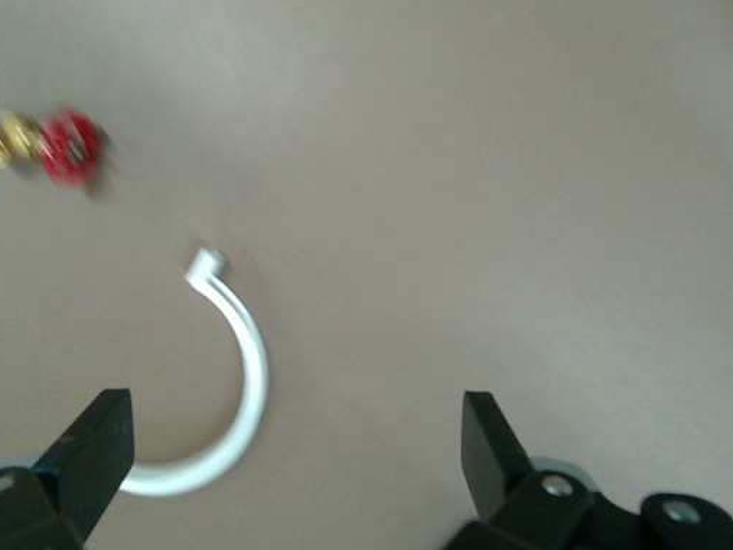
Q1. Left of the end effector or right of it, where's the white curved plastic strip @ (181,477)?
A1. Pretty sure it's left.

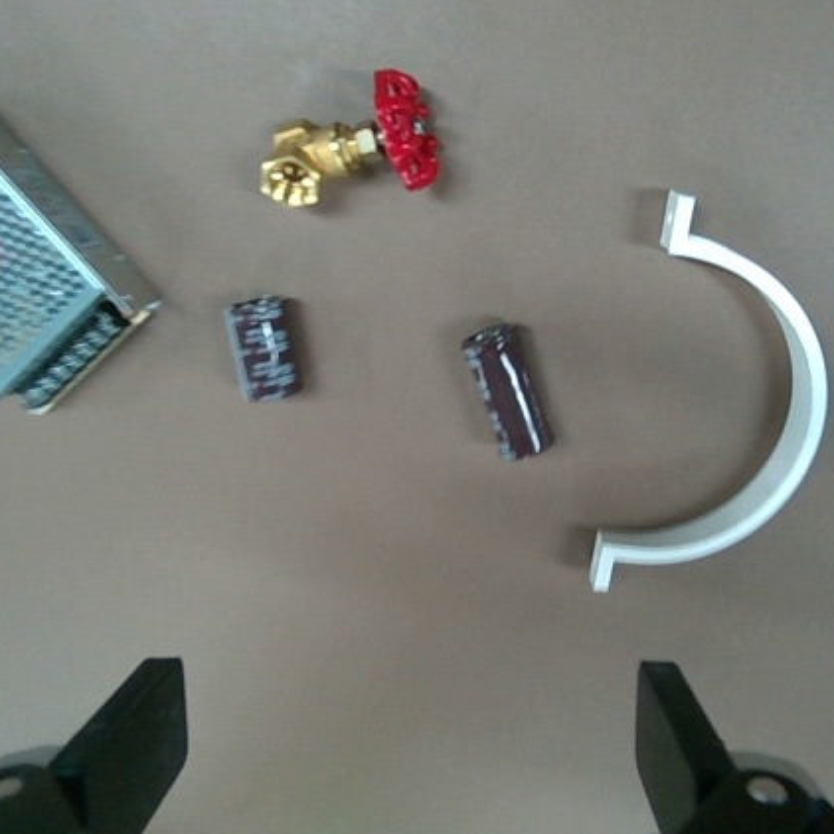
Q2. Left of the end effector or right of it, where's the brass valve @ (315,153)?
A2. Pretty sure it's left.

